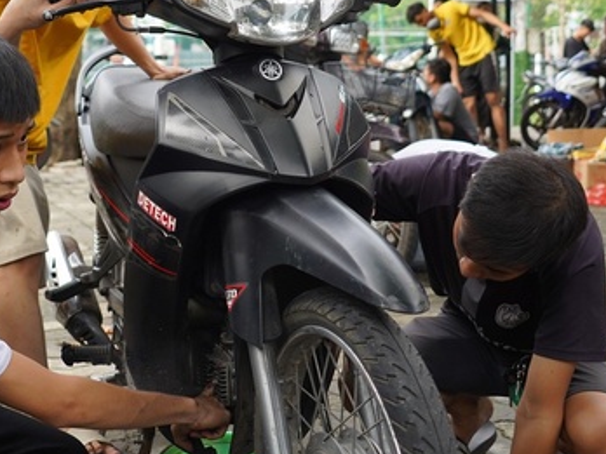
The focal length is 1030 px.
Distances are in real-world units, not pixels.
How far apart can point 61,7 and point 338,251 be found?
0.82m

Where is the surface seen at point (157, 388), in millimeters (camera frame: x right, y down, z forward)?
(-330, 366, 2340)

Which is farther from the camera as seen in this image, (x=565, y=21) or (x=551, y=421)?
(x=565, y=21)

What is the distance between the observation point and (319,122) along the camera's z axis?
2.07 m

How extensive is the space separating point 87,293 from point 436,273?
3.71 feet

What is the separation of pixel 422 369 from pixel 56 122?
901cm

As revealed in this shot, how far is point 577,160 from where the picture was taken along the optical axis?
326 inches

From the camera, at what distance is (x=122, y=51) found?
304 centimetres

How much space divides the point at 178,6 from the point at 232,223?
1.48ft

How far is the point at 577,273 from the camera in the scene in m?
2.22

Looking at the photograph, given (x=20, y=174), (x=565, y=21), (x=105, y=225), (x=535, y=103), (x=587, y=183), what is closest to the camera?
(x=20, y=174)

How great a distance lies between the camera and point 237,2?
2.02 metres

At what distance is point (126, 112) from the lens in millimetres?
2450

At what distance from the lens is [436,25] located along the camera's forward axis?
10.7m

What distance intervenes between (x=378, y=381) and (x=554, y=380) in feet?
1.91

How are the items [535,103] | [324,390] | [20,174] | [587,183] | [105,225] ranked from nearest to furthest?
[20,174], [324,390], [105,225], [587,183], [535,103]

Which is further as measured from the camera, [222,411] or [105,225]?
[105,225]

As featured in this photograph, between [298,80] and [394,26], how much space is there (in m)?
28.7

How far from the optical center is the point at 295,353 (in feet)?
6.66

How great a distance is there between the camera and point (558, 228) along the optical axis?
6.75 ft

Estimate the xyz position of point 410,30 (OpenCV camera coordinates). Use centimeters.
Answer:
(257, -472, 2478)

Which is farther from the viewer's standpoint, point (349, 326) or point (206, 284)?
point (206, 284)

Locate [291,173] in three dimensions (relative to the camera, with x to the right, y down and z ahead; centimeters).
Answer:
(-2, -10, 197)
